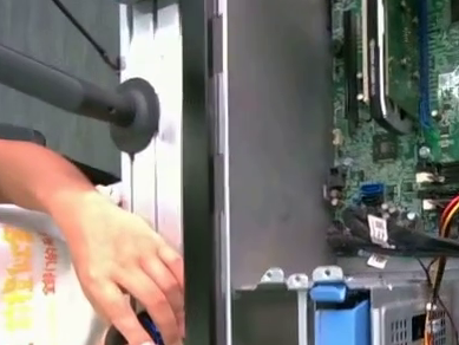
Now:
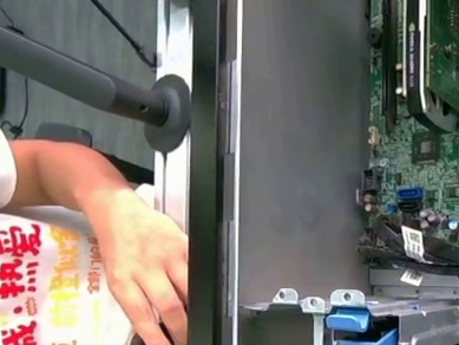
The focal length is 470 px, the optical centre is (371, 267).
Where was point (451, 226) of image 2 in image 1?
[409, 216]
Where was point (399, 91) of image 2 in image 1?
[360, 97]
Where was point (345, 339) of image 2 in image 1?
[326, 308]
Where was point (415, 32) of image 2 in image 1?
[375, 47]
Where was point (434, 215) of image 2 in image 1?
[394, 207]
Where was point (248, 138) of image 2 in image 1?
[231, 140]
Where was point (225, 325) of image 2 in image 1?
[220, 302]
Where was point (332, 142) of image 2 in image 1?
[301, 143]
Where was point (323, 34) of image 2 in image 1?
[292, 46]
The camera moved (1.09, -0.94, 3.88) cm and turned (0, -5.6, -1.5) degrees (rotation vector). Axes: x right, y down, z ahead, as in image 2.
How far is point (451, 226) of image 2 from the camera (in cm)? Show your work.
In image 1: (409, 216)
Lens distortion: small
With the camera's turn undone = (409, 216) rotated by (0, 5.6, 1.5) degrees = (457, 217)
Shift in y = 217 - 226 = -9 px, too small to triangulate
Estimated depth ≈ 31.4 cm
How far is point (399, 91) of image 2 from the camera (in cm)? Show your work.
In image 1: (360, 97)
Lens distortion: small
With the camera's turn undone = (360, 97) rotated by (0, 5.6, 1.5) degrees = (410, 97)
Shift in x = 410 - 399 = 11 px
Pixels from centre = 410 - 371 = 39 px
Depth = (focal length * move right - pixels from centre * move ahead) / shift = (470 * 1.09 - 39 * 3.88) / 11 = (512.3 - 151.32) / 11 = 360.98 / 11 = 32.8 cm
